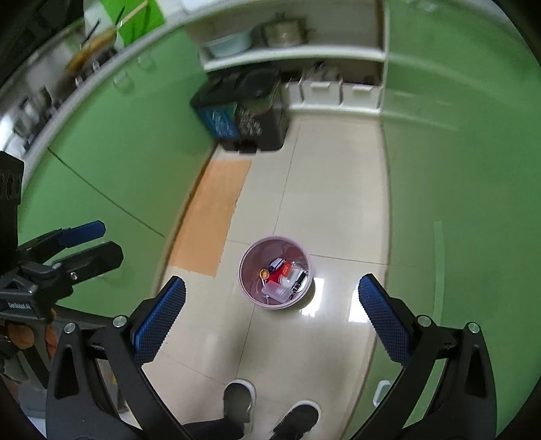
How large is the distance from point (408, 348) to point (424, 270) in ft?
1.298

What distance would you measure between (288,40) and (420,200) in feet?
3.052

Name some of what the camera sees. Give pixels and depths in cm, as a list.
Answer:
- black two-compartment pedal bin (245, 115): 83.0 cm
- round pink plastic wastebasket (275, 271): 72.6 cm
- glossy beige tiled floor (325, 190): 87.2 cm
- orange rectangular mat (213, 213): 95.9 cm

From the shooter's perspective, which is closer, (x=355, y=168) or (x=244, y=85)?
(x=244, y=85)

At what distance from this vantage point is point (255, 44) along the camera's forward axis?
878 millimetres

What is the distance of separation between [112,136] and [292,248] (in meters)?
0.721

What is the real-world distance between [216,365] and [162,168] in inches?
33.30

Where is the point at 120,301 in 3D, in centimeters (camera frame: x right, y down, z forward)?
(-59.9, 32.7, 62.5)

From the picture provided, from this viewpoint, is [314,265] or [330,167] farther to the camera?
[330,167]

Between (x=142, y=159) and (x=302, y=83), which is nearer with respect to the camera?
(x=142, y=159)

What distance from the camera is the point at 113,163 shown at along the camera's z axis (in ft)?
1.802

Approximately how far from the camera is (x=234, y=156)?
1093mm

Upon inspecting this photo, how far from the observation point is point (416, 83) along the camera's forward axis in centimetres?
35.9

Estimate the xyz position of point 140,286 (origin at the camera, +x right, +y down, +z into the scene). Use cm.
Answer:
(-55.7, 28.8, 73.4)

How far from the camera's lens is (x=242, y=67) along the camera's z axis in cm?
87.9

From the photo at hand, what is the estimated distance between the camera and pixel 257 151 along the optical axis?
1.065 meters

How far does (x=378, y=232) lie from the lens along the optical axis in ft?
2.424

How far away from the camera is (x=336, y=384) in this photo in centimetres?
53.2
